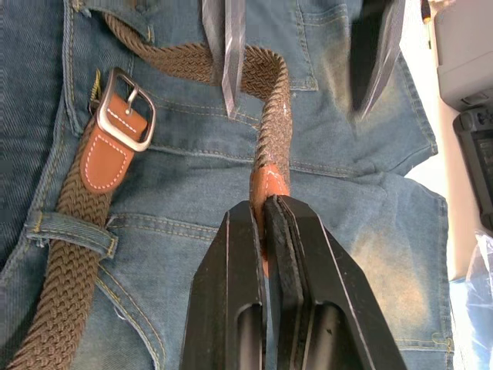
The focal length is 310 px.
### If I pad the canvas so the silver buckle ends up centred, which side needs no padding, right or left?
right

### Pushed sideways the long way to the frame's border, which border does the silver buckle hit, right or left?
right

### Which half, bottom or top, does the denim shorts @ <350, 163> occupy after the frame is given a three-quarter turn clockwise?
top

